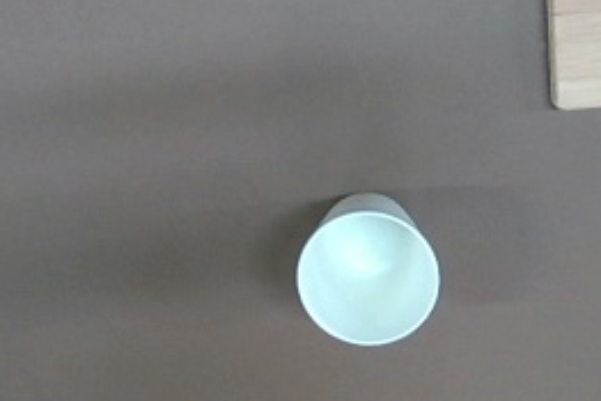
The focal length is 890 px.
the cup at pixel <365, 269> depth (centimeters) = 53.8
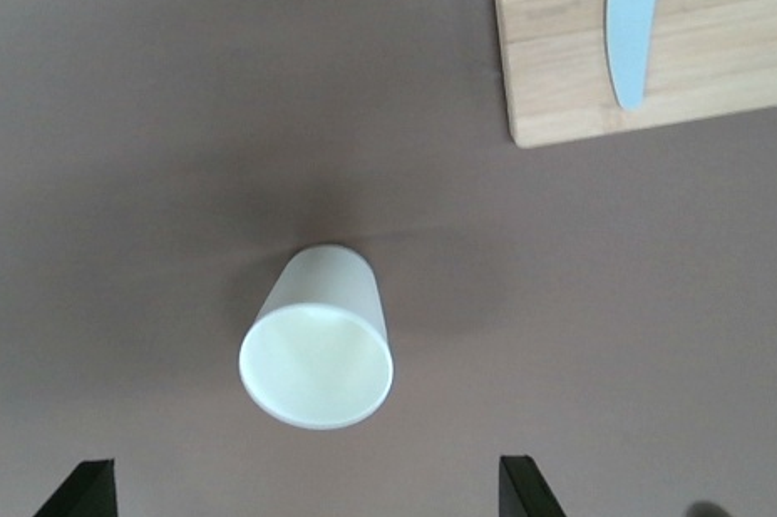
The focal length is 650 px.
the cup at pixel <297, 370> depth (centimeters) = 35.9
